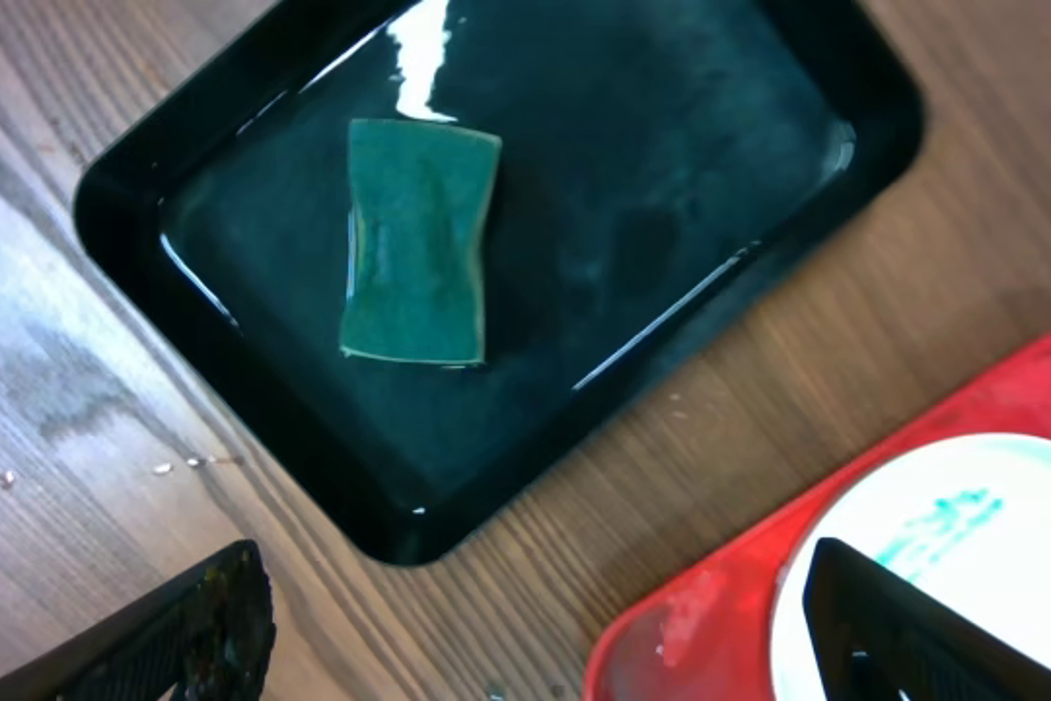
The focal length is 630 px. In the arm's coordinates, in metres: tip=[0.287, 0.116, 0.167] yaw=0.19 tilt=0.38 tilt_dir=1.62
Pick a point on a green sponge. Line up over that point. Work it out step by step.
Green sponge: at (419, 162)
Going straight down, the gripper lands at: (515, 396)
Gap right in the picture ~ -0.036 m
Gap up in the picture ~ 0.092 m
Picture right, in the arm's axes = (cos(yaw), sin(yaw)) = (cos(0.19), sin(0.19)) = (0.982, 0.189)
Picture up, in the arm's axes = (-sin(yaw), cos(yaw)) = (-0.189, 0.982)
Move = gap right * picture right + gap up * picture up = -0.036 * (0.982, 0.189) + 0.092 * (-0.189, 0.982) = (-0.053, 0.084) m
Goal = tip + move = (0.287, 0.116) + (-0.053, 0.084) = (0.234, 0.200) m
Length of the move = sqrt((-0.053)**2 + 0.084**2) = 0.099 m
Lined up already (within 0.02 m)? 0.099 >= 0.02, so no
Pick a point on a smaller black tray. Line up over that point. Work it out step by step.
Smaller black tray: at (705, 119)
Going straight down, the gripper lands at: (515, 396)
Gap right in the picture ~ 0.079 m
Gap up in the picture ~ 0.117 m
Picture right, in the arm's axes = (cos(yaw), sin(yaw)) = (cos(0.19), sin(0.19)) = (0.982, 0.189)
Picture up, in the arm's axes = (-sin(yaw), cos(yaw)) = (-0.189, 0.982)
Move = gap right * picture right + gap up * picture up = 0.079 * (0.982, 0.189) + 0.117 * (-0.189, 0.982) = (0.055, 0.130) m
Goal = tip + move = (0.287, 0.116) + (0.055, 0.130) = (0.342, 0.246) m
Length of the move = sqrt(0.055**2 + 0.130**2) = 0.141 m
Lined up already (within 0.02 m)? 0.141 >= 0.02, so no
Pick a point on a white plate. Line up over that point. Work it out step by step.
White plate: at (995, 516)
Going straight down, the gripper lands at: (515, 396)
Gap right in the picture ~ 0.220 m
Gap up in the picture ~ -0.054 m
Picture right, in the arm's axes = (cos(yaw), sin(yaw)) = (cos(0.19), sin(0.19)) = (0.982, 0.189)
Picture up, in the arm's axes = (-sin(yaw), cos(yaw)) = (-0.189, 0.982)
Move = gap right * picture right + gap up * picture up = 0.220 * (0.982, 0.189) + (-0.054) * (-0.189, 0.982) = (0.226, -0.011) m
Goal = tip + move = (0.287, 0.116) + (0.226, -0.011) = (0.513, 0.105) m
Length of the move = sqrt(0.226**2 + (-0.011)**2) = 0.226 m
Lined up already (within 0.02 m)? 0.226 >= 0.02, so no
